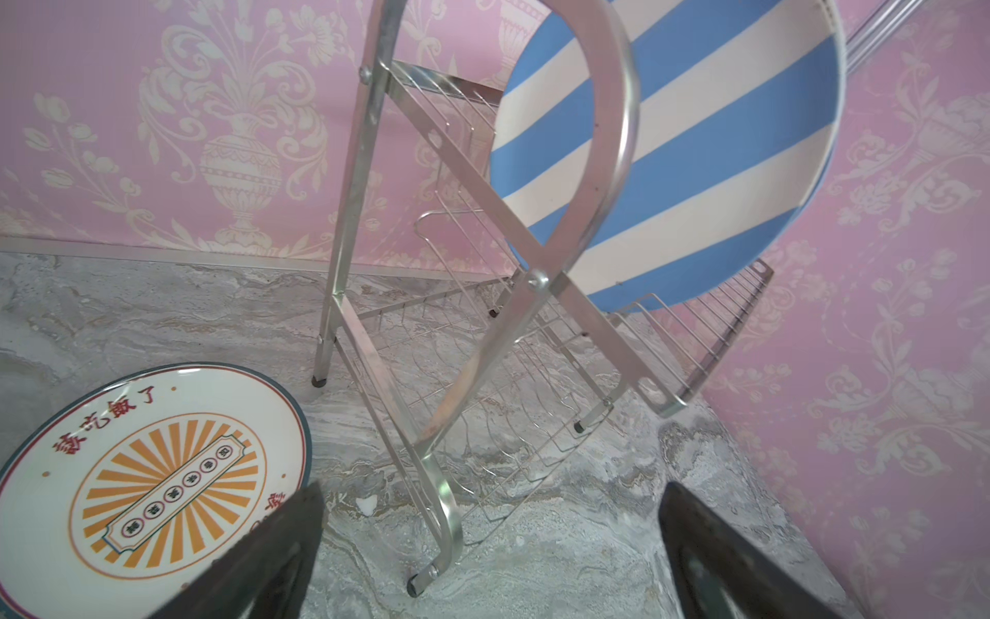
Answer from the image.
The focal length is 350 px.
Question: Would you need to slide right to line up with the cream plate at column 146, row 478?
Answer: No

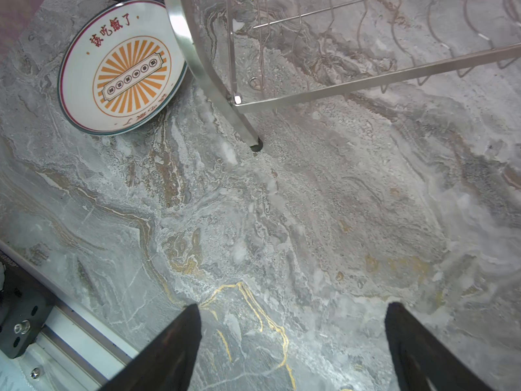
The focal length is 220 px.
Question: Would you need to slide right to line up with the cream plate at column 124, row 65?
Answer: No

